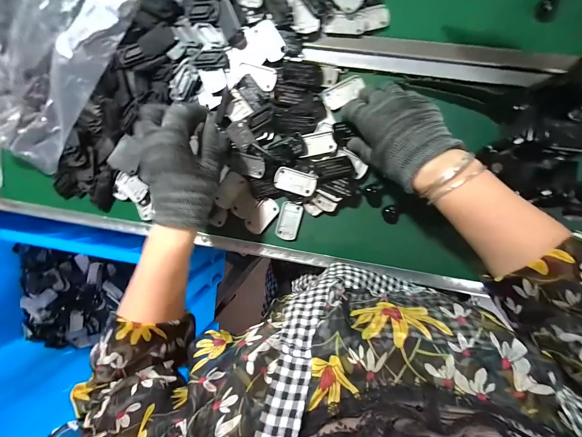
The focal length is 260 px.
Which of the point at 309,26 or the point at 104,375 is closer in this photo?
the point at 104,375

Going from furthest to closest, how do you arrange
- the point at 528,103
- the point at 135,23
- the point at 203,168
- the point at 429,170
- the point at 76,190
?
the point at 76,190 > the point at 135,23 > the point at 528,103 > the point at 203,168 > the point at 429,170

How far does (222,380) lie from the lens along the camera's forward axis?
0.202 metres

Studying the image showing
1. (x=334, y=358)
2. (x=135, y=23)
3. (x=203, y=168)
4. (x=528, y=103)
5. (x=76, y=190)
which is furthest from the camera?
(x=76, y=190)

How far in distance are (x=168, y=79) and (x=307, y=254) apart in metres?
0.308

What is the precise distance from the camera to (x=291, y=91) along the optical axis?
345 millimetres

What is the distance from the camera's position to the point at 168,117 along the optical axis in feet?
0.840

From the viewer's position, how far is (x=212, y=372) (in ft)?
0.678

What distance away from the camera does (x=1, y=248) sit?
619 mm

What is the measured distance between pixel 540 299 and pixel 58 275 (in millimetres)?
882

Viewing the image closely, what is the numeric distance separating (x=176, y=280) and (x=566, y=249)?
36.7 centimetres

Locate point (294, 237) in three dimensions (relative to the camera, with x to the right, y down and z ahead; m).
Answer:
(0.005, 0.027, 0.357)

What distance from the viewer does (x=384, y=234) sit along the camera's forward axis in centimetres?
37.1

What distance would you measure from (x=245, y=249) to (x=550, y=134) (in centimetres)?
36.2

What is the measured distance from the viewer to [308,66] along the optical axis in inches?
13.22

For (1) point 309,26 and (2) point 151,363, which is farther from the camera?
(1) point 309,26

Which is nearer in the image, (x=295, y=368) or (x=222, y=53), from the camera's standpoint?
(x=295, y=368)

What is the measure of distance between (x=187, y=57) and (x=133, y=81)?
8.6 centimetres

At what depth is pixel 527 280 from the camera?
0.230 metres

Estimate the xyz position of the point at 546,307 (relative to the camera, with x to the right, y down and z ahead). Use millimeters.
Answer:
(226, 79, 227)

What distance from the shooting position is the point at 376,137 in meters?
0.262

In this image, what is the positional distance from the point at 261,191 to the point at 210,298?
0.418 metres

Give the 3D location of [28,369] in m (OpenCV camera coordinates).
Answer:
(-0.626, 0.359, 0.600)
